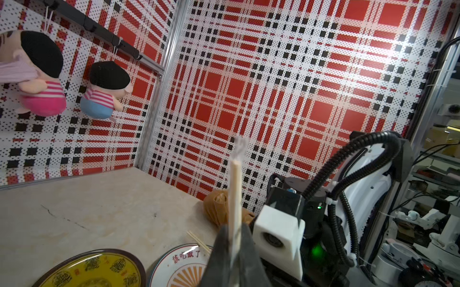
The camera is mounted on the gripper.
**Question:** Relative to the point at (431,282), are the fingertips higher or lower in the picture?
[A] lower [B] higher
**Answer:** B

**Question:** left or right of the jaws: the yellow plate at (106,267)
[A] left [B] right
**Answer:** A

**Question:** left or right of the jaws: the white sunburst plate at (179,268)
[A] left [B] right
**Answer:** A

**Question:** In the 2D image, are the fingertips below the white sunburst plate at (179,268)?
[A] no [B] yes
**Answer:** A

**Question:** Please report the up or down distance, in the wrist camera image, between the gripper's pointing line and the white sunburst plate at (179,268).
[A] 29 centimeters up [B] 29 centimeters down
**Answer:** B

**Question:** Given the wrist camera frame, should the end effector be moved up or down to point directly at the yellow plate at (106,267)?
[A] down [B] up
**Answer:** A

